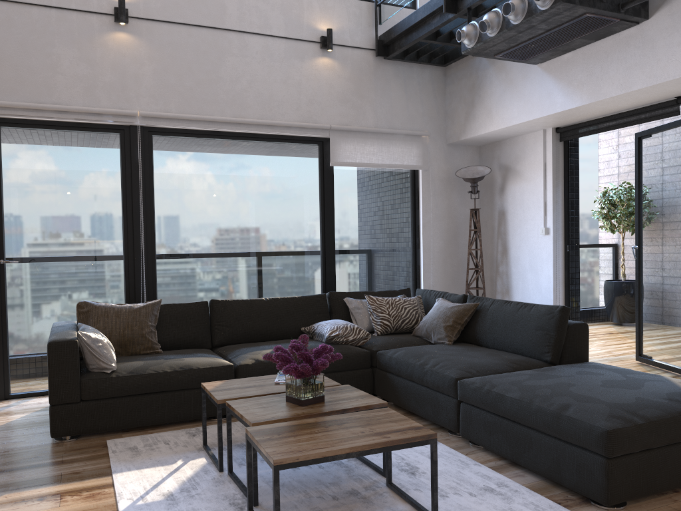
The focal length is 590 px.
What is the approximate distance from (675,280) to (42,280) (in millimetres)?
4998

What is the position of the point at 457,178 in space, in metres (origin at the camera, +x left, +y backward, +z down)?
(-1.16, -5.84, -0.85)

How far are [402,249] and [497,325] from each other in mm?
1875

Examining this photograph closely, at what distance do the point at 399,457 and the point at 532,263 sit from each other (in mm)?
2904

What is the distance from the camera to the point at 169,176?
478 cm

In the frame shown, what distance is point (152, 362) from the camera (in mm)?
3649

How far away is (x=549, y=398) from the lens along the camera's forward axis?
270 cm

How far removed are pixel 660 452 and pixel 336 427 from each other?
52.6 inches

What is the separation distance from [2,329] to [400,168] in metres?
3.55

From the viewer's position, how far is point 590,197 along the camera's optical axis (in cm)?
4070

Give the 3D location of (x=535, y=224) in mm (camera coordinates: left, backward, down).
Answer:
(-1734, -5257, -357)

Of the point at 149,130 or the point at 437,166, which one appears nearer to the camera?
the point at 149,130

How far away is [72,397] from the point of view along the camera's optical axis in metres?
3.33

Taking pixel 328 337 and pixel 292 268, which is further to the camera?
pixel 292 268

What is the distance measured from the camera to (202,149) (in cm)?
489

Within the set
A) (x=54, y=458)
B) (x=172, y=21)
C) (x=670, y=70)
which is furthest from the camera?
(x=172, y=21)

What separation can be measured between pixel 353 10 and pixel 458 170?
5.73 feet

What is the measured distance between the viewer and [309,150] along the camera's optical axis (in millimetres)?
5277

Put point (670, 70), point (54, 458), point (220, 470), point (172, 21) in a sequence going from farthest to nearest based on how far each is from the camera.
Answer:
point (172, 21) > point (670, 70) > point (54, 458) > point (220, 470)

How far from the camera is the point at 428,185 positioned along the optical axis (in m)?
5.70

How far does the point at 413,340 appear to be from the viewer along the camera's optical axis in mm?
4361

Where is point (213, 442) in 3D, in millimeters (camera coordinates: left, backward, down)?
(701, -3264, 982)

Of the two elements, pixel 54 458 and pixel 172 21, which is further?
pixel 172 21
